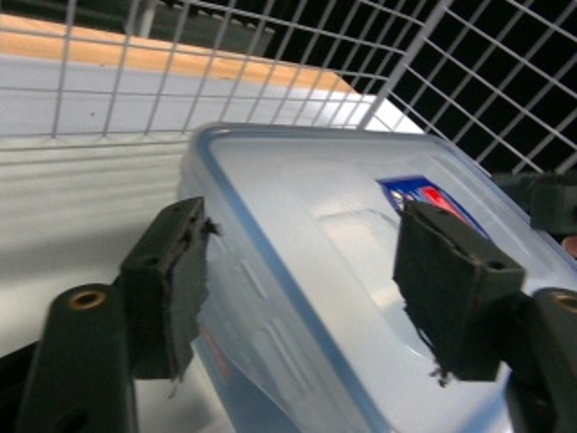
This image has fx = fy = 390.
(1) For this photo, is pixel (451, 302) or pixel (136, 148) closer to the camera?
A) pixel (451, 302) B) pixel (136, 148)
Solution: A
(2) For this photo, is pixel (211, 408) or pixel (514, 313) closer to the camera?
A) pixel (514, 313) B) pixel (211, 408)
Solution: A
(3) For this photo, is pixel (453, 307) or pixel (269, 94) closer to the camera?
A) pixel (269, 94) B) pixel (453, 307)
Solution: B
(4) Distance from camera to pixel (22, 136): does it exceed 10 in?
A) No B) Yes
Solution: A
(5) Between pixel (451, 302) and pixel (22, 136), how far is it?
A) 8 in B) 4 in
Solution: A
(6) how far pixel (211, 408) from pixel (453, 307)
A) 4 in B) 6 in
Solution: A
